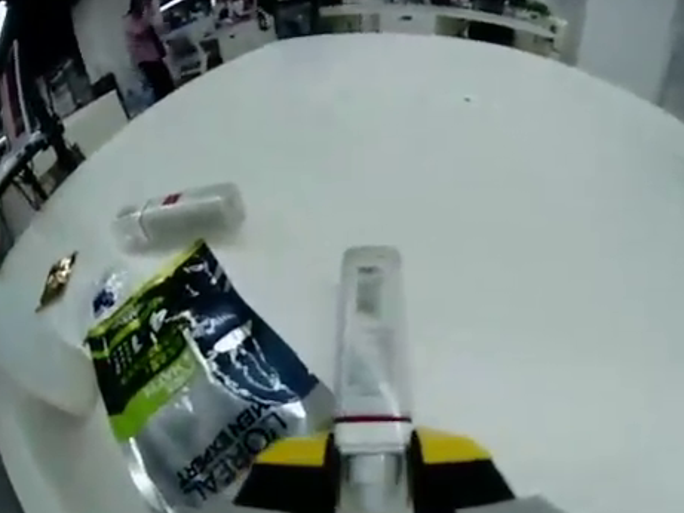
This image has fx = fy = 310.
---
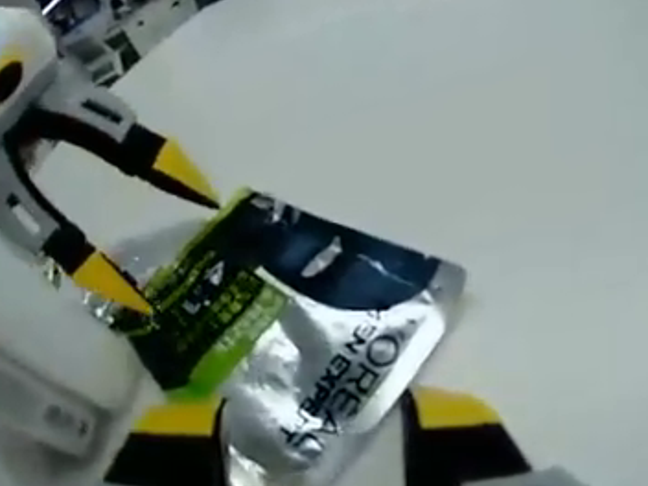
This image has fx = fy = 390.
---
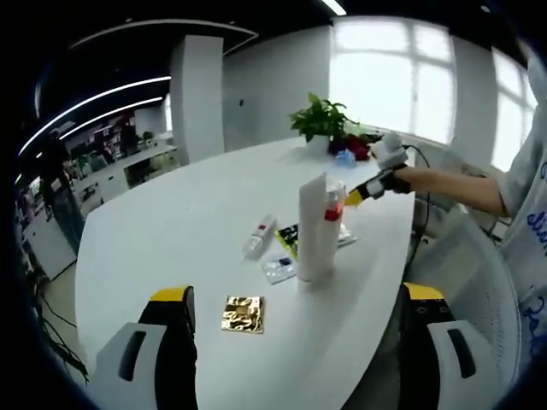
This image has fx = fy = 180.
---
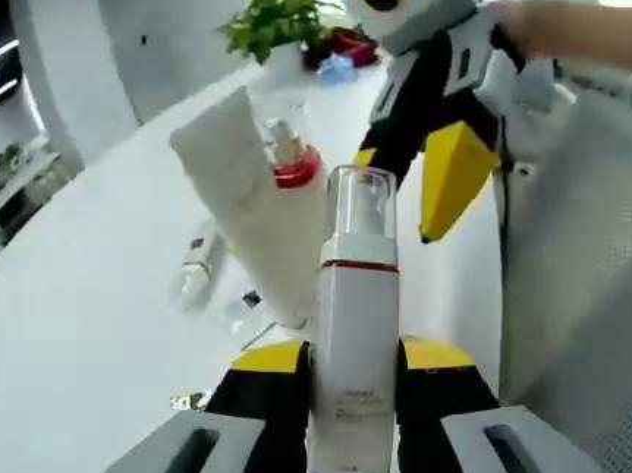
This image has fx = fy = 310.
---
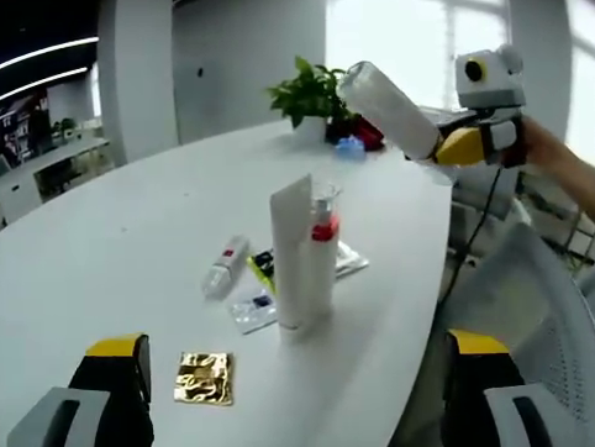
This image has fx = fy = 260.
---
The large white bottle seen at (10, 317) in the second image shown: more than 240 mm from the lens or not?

no

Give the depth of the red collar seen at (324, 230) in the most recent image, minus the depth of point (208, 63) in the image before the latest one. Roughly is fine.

-2013 mm

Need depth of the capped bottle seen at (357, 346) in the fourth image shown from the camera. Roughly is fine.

98 mm

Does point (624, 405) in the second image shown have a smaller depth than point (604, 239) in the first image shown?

yes

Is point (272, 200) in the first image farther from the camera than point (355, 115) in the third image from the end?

no

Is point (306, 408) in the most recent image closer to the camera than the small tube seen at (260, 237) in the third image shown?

yes

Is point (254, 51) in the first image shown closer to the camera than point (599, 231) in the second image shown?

no

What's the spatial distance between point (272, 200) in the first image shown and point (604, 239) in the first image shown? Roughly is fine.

248 mm

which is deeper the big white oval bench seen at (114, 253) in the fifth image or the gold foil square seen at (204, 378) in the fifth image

the big white oval bench

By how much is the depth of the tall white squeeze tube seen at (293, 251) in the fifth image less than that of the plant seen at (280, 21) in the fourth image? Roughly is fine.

524 mm

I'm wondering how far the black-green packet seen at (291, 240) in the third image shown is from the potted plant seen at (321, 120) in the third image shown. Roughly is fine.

791 mm

